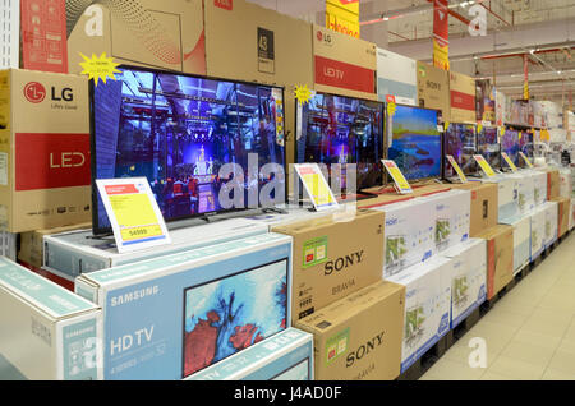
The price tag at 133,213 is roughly 0.18m across.
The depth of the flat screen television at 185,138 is 2.44m.
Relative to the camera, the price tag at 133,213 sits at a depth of 2.16m.
